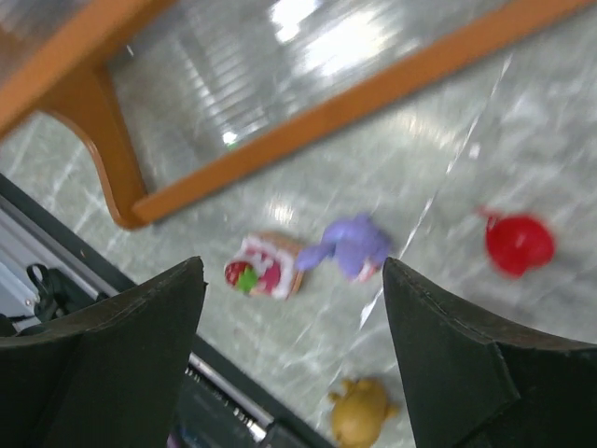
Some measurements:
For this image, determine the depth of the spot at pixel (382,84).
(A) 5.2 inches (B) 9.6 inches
B
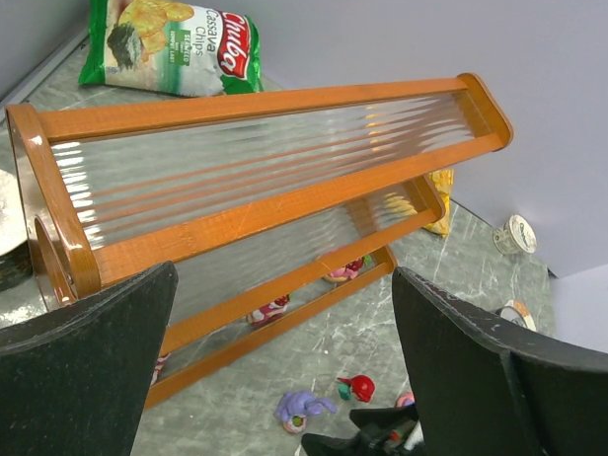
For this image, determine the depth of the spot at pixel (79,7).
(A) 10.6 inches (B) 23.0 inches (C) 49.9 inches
B
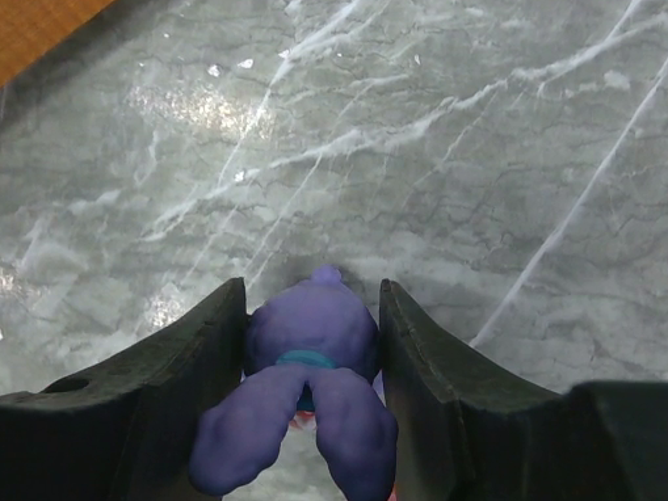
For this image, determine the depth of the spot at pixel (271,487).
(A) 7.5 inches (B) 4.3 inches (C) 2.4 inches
A
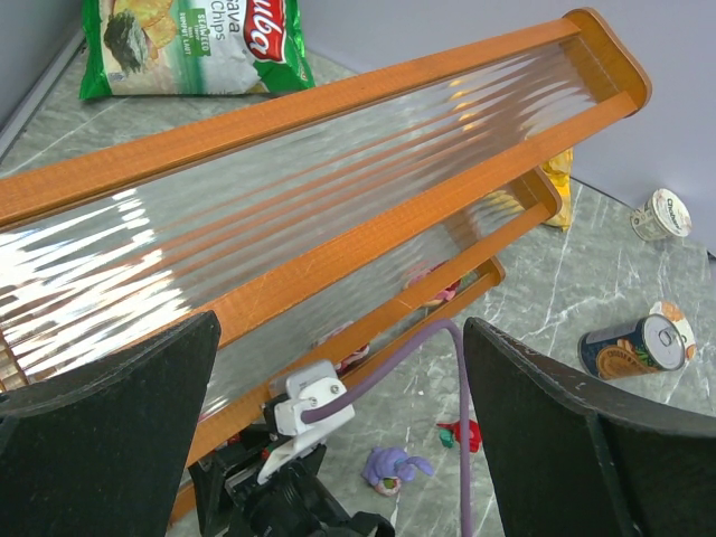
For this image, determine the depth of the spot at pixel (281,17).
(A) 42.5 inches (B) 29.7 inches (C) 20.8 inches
C
